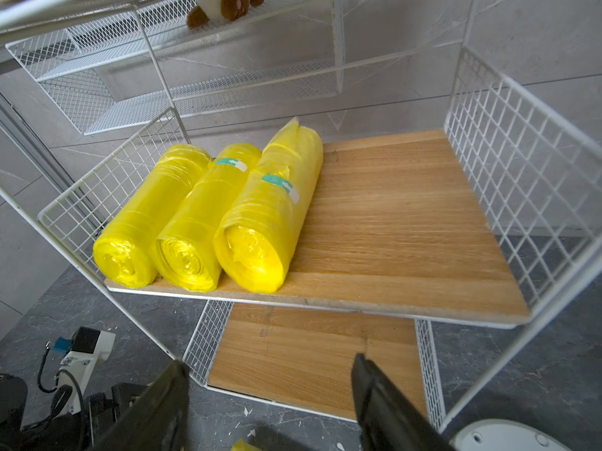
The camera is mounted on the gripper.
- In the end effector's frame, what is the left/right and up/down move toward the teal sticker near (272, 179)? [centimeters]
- Left by 0.4 cm; up by 3.8 cm
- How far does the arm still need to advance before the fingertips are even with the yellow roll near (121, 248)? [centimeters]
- Around 8.4 cm
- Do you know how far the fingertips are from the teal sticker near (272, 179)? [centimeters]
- Around 11.0 cm
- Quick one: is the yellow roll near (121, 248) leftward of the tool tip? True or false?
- True
